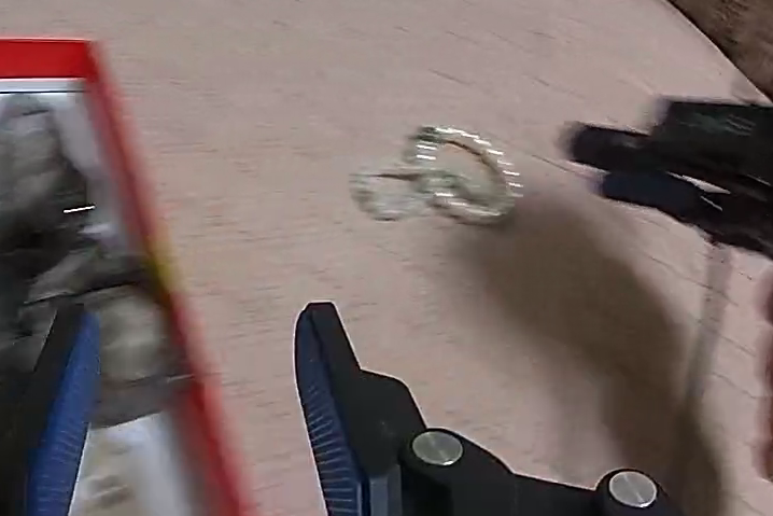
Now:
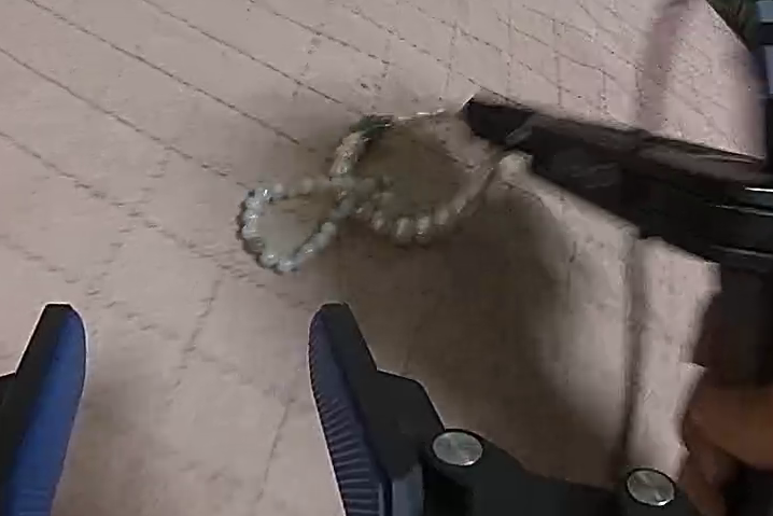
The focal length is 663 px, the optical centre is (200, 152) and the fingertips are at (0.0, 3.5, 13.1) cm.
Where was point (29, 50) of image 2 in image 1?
[237, 63]
